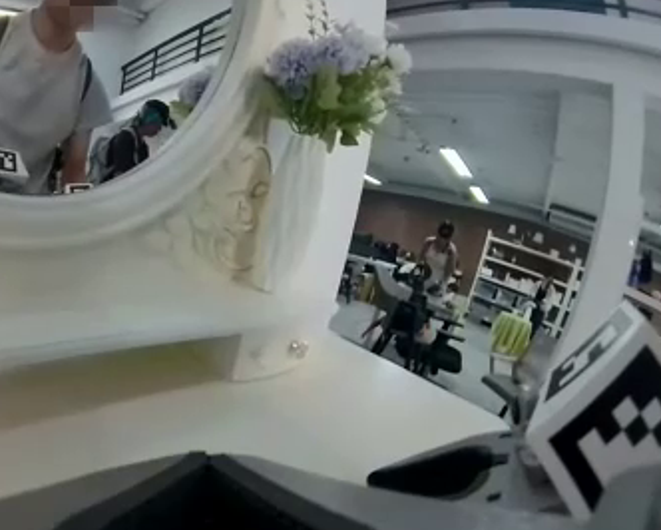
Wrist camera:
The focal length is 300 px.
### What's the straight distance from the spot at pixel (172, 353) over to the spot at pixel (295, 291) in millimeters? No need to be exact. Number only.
199

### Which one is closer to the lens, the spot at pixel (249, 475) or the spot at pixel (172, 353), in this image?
spot at pixel (249, 475)

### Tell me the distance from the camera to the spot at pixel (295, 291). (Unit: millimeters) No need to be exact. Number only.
445

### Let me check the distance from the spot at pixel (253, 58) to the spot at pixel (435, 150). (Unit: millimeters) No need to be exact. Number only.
4716

